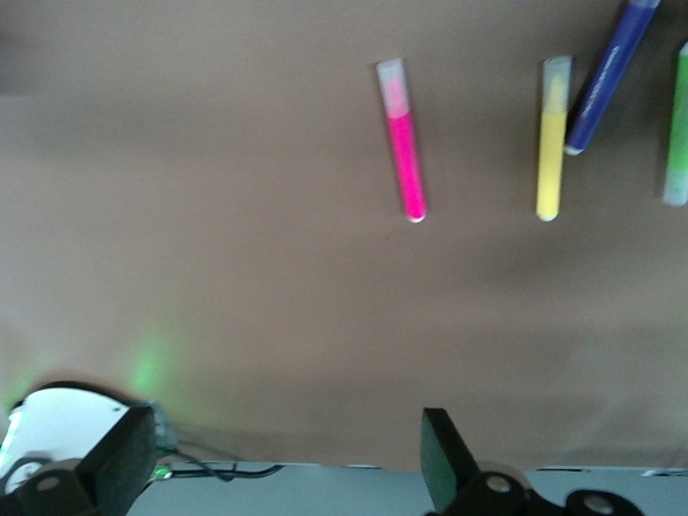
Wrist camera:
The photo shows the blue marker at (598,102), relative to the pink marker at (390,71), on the right.
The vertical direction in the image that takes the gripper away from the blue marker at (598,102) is down.
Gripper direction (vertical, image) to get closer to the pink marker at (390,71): up.
